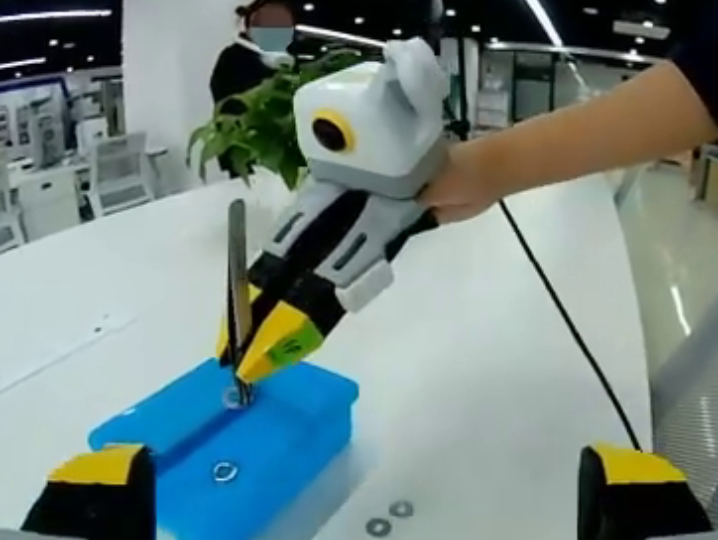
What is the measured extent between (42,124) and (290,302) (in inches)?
137.26

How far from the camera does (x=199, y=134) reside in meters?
0.72

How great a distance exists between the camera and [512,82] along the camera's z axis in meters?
5.11

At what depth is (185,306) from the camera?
1.690 feet

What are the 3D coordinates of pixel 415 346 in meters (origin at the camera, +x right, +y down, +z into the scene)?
(0.059, 0.080, 0.430)

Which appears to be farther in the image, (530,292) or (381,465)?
(530,292)

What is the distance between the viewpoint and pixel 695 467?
0.725 ft

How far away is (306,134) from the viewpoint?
22.7 centimetres

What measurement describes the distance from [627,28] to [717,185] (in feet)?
7.83

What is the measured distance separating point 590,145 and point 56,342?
23.06 inches

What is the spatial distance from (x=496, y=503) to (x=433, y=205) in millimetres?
205

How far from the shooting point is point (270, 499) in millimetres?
226

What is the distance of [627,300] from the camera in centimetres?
49.8

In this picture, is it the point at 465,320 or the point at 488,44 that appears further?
the point at 488,44

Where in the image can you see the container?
[286,431]

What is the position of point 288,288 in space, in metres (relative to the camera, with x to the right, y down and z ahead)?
(-0.041, 0.011, 0.240)

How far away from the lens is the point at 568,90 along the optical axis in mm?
4800

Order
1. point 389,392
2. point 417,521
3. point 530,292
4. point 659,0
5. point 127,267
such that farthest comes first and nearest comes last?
point 659,0
point 127,267
point 530,292
point 389,392
point 417,521
